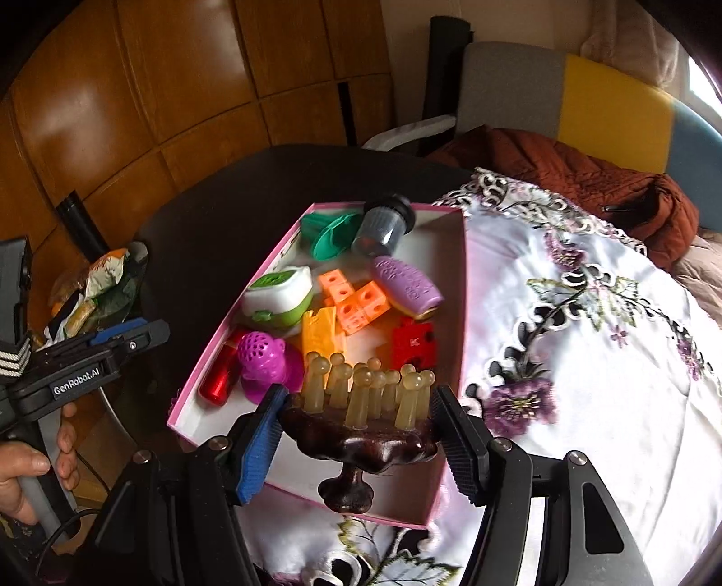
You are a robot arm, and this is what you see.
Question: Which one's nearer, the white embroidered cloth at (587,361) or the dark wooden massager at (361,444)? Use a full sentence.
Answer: The white embroidered cloth at (587,361) and the dark wooden massager at (361,444) differ in depth, and the closer of them is the dark wooden massager.

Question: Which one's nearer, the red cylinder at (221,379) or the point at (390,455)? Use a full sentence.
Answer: The red cylinder at (221,379) and the point at (390,455) differ in depth, and the closer of them is the point at (390,455).

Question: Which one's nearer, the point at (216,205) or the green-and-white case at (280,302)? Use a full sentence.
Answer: The point at (216,205) and the green-and-white case at (280,302) differ in depth, and the closer of them is the green-and-white case at (280,302).

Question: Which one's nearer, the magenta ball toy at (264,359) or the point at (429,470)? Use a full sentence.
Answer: The magenta ball toy at (264,359) and the point at (429,470) differ in depth, and the closer of them is the point at (429,470).

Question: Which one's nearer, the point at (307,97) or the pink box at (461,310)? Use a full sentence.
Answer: The point at (307,97) and the pink box at (461,310) differ in depth, and the closer of them is the pink box at (461,310).

